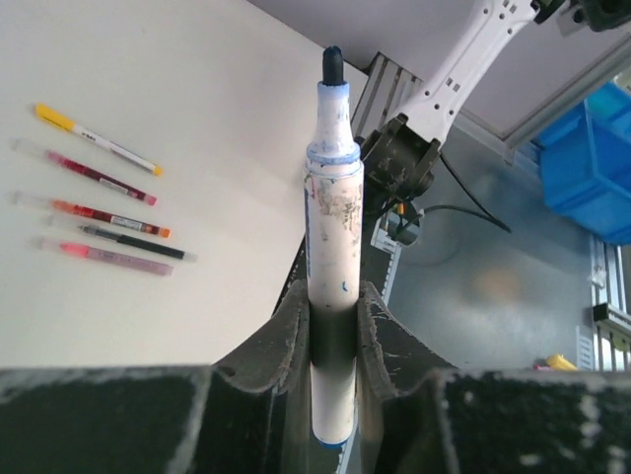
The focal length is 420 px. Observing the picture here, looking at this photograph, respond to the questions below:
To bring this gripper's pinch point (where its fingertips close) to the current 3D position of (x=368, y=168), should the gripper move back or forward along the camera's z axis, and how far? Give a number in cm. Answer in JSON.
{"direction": "forward", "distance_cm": 31.5}

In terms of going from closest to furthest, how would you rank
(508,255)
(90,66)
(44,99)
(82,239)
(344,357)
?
(344,357) → (82,239) → (44,99) → (90,66) → (508,255)

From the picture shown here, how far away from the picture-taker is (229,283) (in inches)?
18.79

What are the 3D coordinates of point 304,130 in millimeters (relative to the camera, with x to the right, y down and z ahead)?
(-15, -153, 612)

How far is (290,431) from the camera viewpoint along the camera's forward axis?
0.06 meters

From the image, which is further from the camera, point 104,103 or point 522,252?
point 522,252

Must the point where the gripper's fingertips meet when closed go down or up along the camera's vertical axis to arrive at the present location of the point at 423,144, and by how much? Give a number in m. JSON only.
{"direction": "up", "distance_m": 0.121}

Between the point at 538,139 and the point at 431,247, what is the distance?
0.39 m

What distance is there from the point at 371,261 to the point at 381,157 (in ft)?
0.50

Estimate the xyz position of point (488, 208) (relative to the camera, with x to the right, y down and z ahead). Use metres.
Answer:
(0.290, -0.047, 0.691)

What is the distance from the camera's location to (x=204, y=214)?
1.638 feet

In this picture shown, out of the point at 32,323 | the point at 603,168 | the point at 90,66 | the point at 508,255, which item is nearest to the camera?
the point at 32,323

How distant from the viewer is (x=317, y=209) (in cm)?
10.1

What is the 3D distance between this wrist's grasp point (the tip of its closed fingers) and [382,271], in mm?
414

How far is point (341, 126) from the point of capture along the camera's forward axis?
0.09m

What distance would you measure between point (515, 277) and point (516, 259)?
0.04 m

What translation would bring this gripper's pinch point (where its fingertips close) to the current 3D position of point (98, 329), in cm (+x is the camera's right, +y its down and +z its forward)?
(-21.2, 6.9, 26.1)

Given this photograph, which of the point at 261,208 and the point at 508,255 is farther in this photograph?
the point at 508,255

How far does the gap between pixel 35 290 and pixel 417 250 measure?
44.8 centimetres

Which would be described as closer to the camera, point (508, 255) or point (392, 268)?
point (392, 268)

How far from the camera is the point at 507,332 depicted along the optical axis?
23.33 inches

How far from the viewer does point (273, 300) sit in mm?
489

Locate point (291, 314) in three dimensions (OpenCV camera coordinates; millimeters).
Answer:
(-6, 19, 107)

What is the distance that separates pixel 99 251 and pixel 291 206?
0.23 metres

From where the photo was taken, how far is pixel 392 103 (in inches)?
28.13

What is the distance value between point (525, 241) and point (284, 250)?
0.43 metres

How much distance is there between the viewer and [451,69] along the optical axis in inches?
17.84
